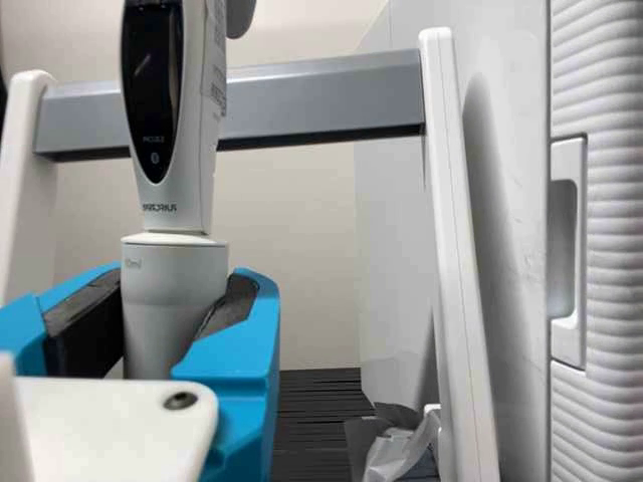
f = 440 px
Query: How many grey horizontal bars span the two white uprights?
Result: One
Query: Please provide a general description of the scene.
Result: A white handheld laboratory instrument is held upright between blue jaws with dark inner pads. Behind it stands a frame of white uprights joined by a grey crossbar, with a pale wall in the background. A white ribbed surface with a recessed handle is visible on the right, and some crumpled plastic lies below.
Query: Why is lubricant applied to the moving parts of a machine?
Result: Lubricant reduces friction and wear between surfaces that move against each other.
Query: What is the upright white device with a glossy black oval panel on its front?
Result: An electronic pipette
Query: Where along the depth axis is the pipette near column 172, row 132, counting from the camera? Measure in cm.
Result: 11.2 cm.
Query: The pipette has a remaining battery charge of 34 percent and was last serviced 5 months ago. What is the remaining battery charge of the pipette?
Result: 34 percent
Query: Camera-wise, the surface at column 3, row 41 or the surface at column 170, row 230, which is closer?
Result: The surface at column 170, row 230.
